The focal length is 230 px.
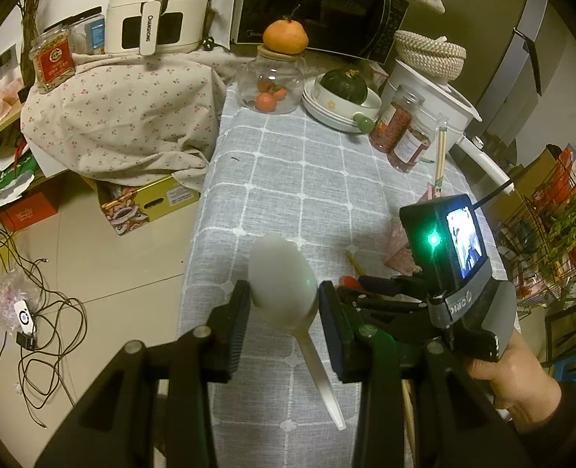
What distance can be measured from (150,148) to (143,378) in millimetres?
524

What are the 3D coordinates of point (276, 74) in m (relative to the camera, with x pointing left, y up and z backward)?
(0.019, 0.293, -0.356)

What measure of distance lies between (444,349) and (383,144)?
0.440 meters

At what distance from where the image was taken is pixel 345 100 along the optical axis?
0.364 metres

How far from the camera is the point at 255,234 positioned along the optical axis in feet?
0.884

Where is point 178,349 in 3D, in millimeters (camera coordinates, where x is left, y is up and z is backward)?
(37, -40, -66)

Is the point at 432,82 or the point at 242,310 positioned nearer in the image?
the point at 242,310

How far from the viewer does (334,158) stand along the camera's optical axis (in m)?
0.377

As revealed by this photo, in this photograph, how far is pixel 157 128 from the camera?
0.415m

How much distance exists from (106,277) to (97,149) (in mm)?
321

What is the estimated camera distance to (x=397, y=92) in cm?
33.5

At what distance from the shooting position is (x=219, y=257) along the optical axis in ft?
0.803

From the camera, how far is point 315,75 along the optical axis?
51.1cm

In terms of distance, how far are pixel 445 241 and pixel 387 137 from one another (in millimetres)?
365

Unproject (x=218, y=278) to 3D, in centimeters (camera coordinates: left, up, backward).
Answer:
(7.2, -4.6, -23.1)

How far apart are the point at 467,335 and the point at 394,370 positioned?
84 mm

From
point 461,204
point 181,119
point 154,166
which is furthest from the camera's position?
point 154,166

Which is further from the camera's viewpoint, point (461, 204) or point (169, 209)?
point (169, 209)

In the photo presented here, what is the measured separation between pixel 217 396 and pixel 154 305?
39.4 cm

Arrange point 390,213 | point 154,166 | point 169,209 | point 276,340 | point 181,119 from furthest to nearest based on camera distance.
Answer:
point 169,209 > point 154,166 > point 181,119 > point 390,213 > point 276,340

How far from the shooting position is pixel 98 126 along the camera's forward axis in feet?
1.050

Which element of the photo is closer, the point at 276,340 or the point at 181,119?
the point at 276,340

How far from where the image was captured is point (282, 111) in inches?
16.36
